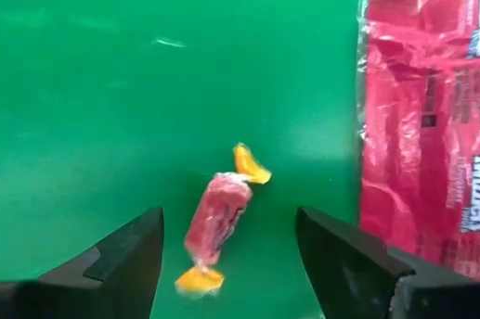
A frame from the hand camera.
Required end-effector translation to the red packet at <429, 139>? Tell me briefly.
Travel 0.066 m to the right, 0.028 m up and 0.004 m forward.
